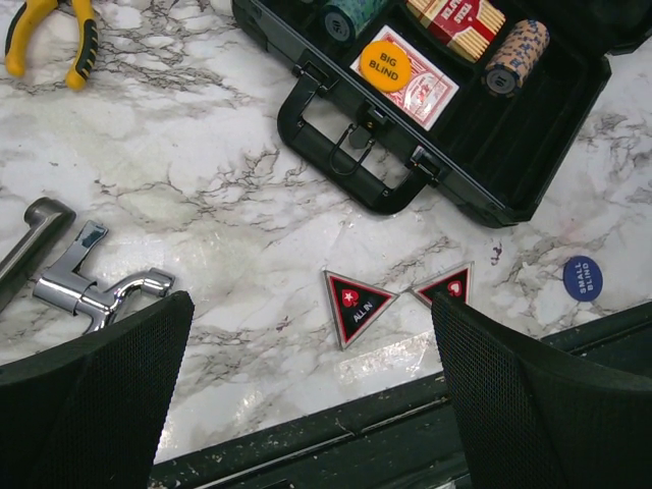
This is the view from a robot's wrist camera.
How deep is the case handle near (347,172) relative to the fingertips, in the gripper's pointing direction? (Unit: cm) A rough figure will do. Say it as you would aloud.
nineteen centimetres
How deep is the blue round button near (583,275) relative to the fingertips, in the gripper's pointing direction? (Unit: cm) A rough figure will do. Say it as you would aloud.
sixteen centimetres
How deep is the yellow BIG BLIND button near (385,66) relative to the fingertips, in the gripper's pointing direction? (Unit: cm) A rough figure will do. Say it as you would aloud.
twenty-seven centimetres
